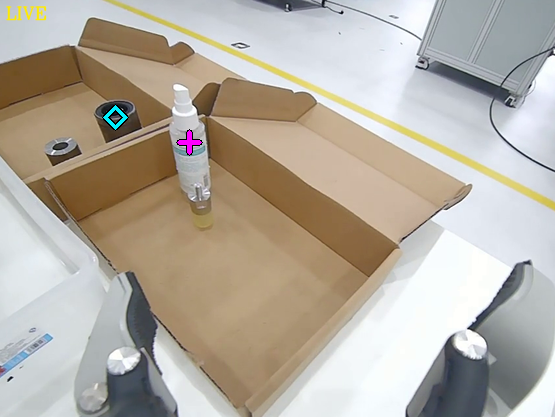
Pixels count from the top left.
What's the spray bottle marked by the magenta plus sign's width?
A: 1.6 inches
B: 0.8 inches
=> A
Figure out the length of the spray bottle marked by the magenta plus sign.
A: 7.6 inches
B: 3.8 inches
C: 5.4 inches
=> C
